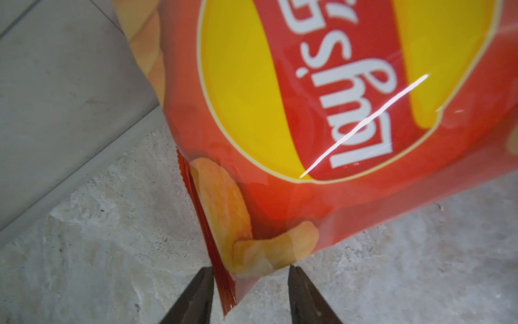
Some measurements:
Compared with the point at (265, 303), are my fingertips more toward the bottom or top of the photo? top
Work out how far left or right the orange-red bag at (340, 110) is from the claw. right: 3.1 centimetres
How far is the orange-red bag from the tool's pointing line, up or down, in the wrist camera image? up: 7.6 centimetres
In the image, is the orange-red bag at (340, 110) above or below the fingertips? above
